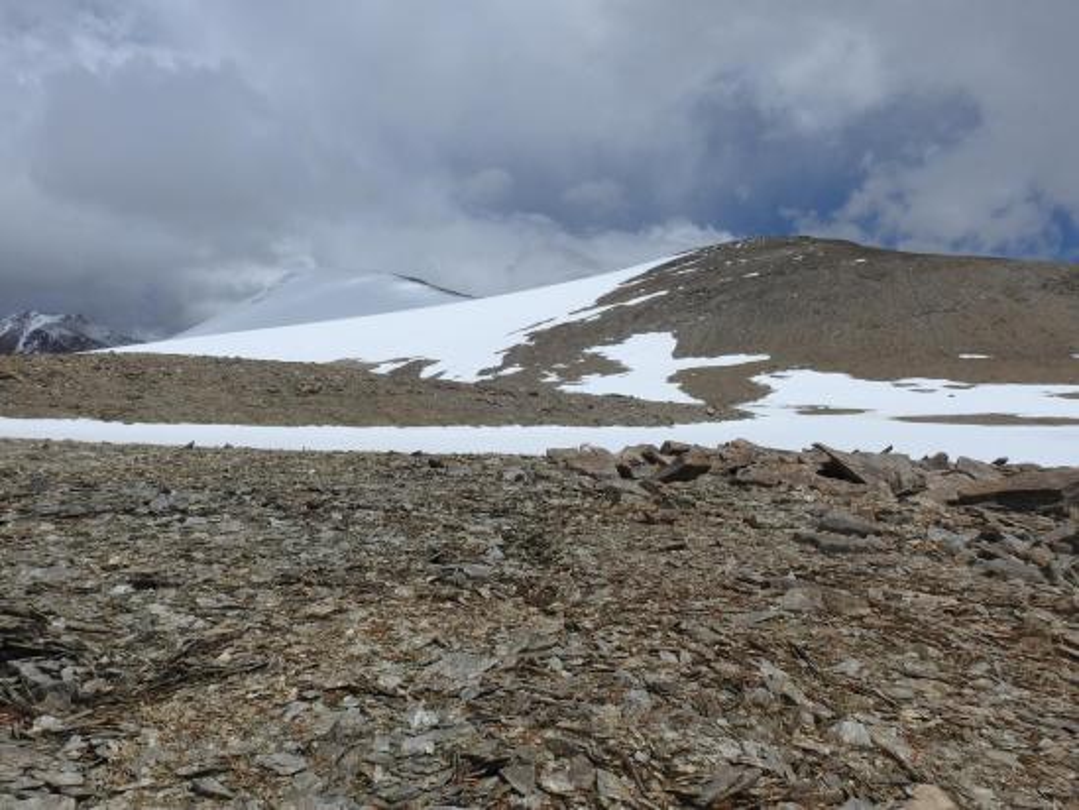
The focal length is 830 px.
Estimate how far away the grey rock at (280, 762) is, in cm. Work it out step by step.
Edge pixels: (255, 763), (306, 763)
True size ≈ 34.1 cm
Size in the image = 306 - 255 = 51 px
Depth = focal length * true size / size in the image = 830 * 34.1 / 51 = 555.0 cm
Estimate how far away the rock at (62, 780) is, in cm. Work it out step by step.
Edge pixels: (35, 778), (84, 779)
True size ≈ 30.4 cm
Size in the image = sqrt((84 - 35)^2 + (779 - 778)^2) = 49 px
Depth = focal length * true size / size in the image = 830 * 30.4 / 49 = 514.9 cm
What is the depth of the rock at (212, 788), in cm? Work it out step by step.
Edge pixels: (190, 784), (233, 794)
True size ≈ 28.1 cm
Size in the image = sqrt((233 - 190)^2 + (794 - 784)^2) = 44 px
Depth = focal length * true size / size in the image = 830 * 28.1 / 44 = 530.1 cm
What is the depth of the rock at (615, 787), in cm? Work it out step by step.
Edge pixels: (596, 792), (630, 792)
True size ≈ 22.5 cm
Size in the image = 630 - 596 = 34 px
Depth = focal length * true size / size in the image = 830 * 22.5 / 34 = 549.3 cm
